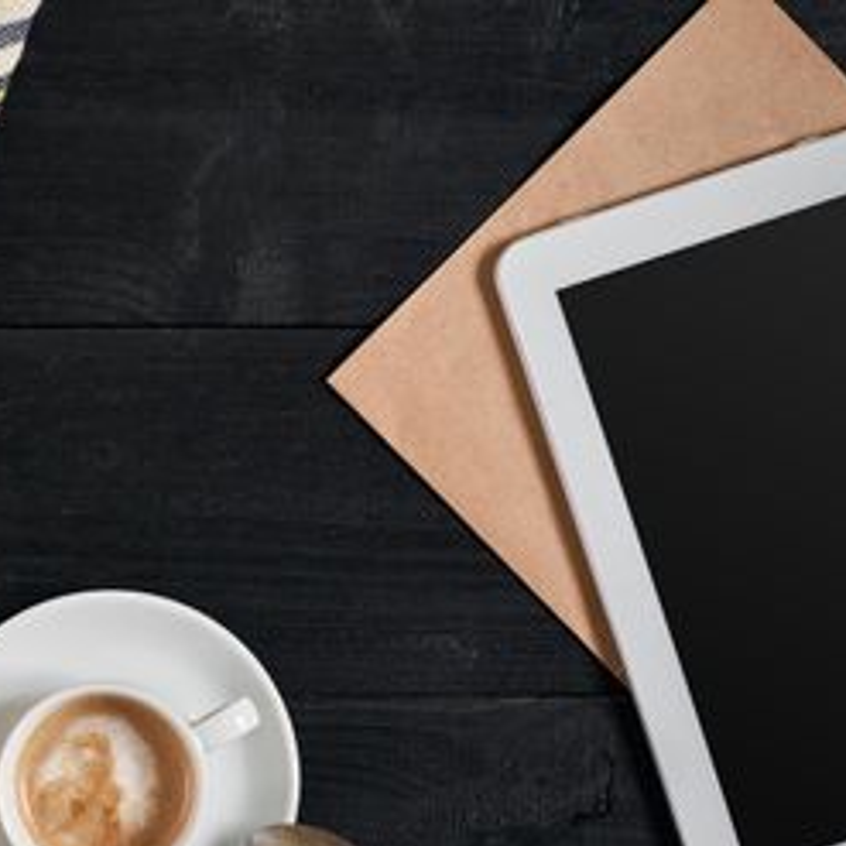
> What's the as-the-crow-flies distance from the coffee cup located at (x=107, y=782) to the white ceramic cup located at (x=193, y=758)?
approximately 3.2 cm
